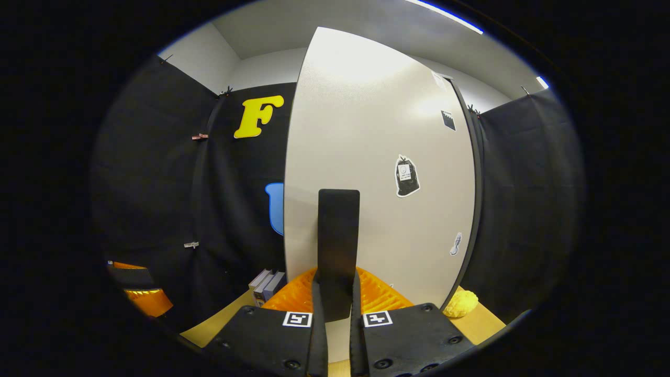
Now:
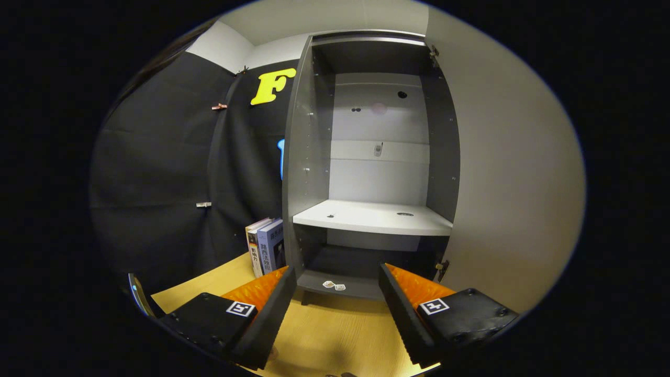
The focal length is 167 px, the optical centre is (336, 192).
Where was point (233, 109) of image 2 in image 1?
[214, 141]
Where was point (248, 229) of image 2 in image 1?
[252, 287]
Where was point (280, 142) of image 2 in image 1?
[270, 186]
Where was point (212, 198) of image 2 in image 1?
[198, 238]
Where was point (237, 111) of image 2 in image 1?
[219, 143]
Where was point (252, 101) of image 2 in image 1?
[235, 134]
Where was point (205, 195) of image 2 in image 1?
[192, 235]
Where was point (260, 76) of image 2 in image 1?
[245, 102]
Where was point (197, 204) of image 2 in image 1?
[184, 245]
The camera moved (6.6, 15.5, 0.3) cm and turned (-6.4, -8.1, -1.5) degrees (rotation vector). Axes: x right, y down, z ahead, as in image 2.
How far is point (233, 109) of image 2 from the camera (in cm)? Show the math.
Same point in image 1: (214, 141)
Lens distortion: too large to triangulate
Depth by eye ≈ 80.2 cm
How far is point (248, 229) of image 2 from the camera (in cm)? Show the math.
Same point in image 1: (252, 287)
Lens distortion: too large to triangulate
Depth by eye ≈ 46.5 cm
